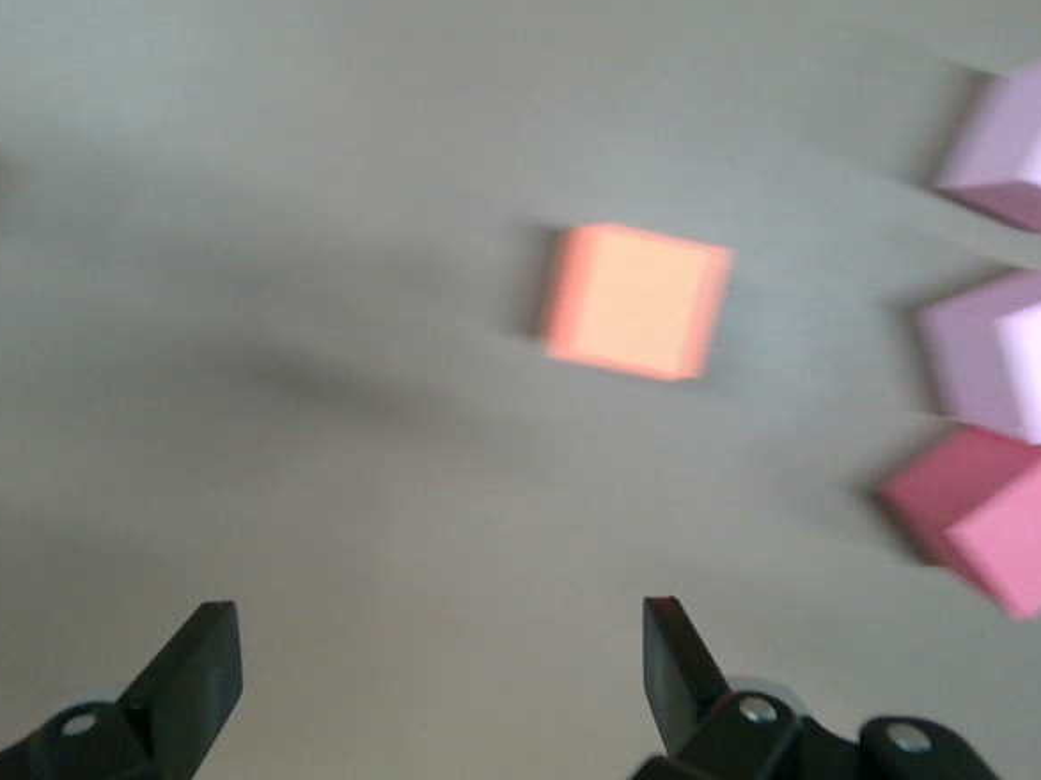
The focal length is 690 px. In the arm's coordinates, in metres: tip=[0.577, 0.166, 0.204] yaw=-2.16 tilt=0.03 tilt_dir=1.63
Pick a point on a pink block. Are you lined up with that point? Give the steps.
Pink block: pixel (990, 332)
Going straight down, the gripper lands at: (474, 415)
Offset right in the picture ≈ 0.244 m
Offset up in the picture ≈ 0.047 m
Picture right, in the arm's axes = (cos(yaw), sin(yaw)) = (cos(-2.16), sin(-2.16)) = (-0.556, -0.831)
Picture up, in the arm's axes = (-sin(yaw), cos(yaw)) = (0.831, -0.556)
Move = offset right × picture right + offset up × picture up = 0.244 × (-0.556, -0.831) + 0.047 × (0.831, -0.556) = (-0.097, -0.229) m
Target = tip + move = (0.577, 0.166) + (-0.097, -0.229) = (0.480, -0.063) m
Length of the move = √((-0.097)² + (-0.229)²) = 0.249 m
Lined up (within 0.02 m)? 0.249 ≥ 0.02, so no
